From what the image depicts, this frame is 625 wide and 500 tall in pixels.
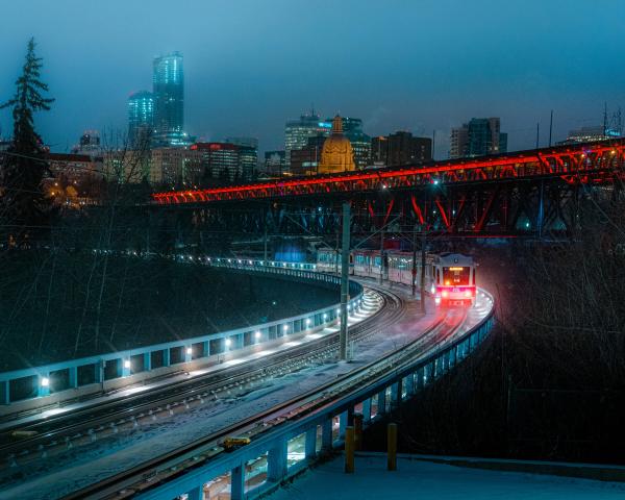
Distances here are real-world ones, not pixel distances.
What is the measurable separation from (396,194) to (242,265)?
21870 millimetres

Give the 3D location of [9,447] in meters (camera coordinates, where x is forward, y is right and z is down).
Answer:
(13.42, -6.01, 3.92)

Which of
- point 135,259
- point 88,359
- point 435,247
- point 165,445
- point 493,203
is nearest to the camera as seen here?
point 165,445

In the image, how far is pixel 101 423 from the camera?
15.6m

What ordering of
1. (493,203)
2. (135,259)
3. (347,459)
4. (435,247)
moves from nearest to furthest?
(347,459) → (135,259) → (493,203) → (435,247)

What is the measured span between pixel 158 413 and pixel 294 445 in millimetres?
4957

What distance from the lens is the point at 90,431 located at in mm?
14875

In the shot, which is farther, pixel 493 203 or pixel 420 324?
pixel 493 203

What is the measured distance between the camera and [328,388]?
2028cm

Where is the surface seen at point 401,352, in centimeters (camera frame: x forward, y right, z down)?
(2753, 363, 418)

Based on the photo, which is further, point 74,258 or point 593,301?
point 74,258

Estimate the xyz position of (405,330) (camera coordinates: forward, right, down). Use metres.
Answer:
(34.16, 4.71, 4.08)

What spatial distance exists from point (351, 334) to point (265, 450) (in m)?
24.3

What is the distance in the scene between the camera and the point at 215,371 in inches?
892

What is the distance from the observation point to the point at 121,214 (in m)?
35.1

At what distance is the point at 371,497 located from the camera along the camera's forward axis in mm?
8625

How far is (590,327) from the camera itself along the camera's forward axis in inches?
844

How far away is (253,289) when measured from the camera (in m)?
79.6

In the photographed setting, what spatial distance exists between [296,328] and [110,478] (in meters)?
25.1

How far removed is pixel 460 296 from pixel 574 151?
59.5 feet

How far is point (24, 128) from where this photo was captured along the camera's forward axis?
4847 cm

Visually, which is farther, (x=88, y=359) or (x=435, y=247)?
(x=435, y=247)

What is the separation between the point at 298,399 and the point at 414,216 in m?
51.6
